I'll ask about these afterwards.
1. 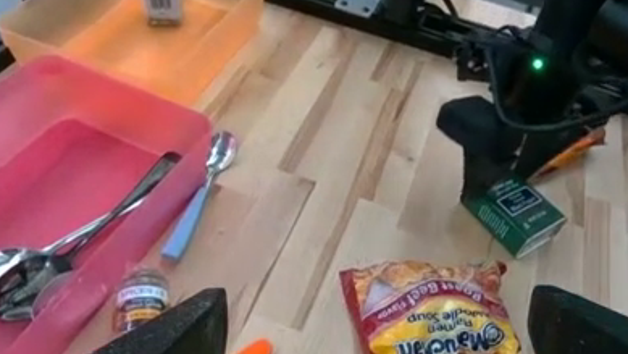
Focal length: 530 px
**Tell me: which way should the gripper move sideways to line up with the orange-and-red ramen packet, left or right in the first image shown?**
Right

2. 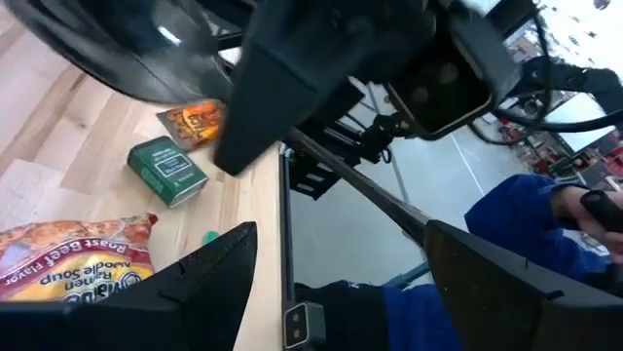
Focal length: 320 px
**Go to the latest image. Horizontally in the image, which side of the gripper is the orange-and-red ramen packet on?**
Left

